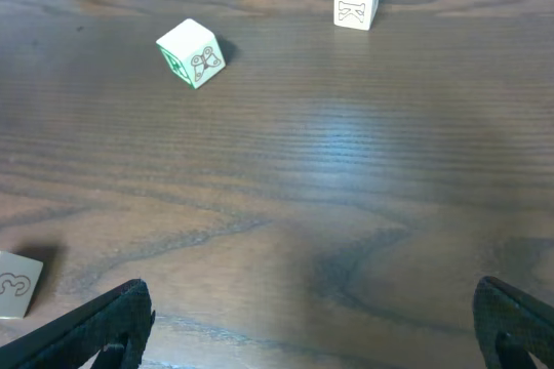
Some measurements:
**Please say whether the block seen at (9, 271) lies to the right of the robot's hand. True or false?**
False.

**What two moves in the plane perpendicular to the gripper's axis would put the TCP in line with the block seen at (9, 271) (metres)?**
Left 0.154 metres, down 0.041 metres.

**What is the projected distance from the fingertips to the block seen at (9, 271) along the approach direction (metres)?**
Approx. 0.063 metres.

